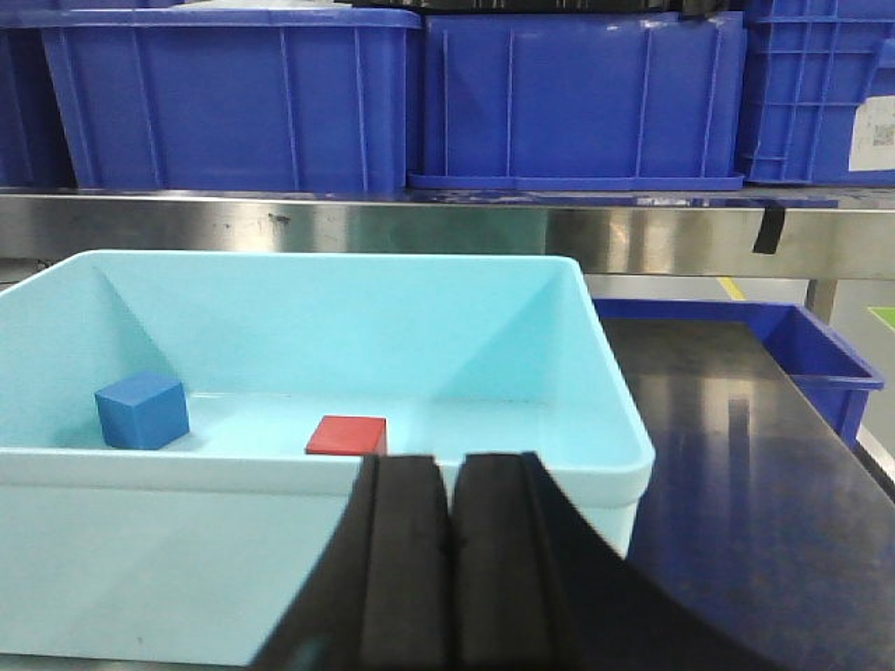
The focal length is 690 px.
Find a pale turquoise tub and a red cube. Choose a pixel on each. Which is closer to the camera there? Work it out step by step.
Pale turquoise tub: at (606, 366), depth ≈ 29.0 cm
Red cube: at (347, 434), depth ≈ 34.6 cm
Comparison: 29.0 < 34.6
Closer: pale turquoise tub
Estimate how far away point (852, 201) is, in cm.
61.3
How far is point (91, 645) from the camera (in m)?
0.27
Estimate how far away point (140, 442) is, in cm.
38.9
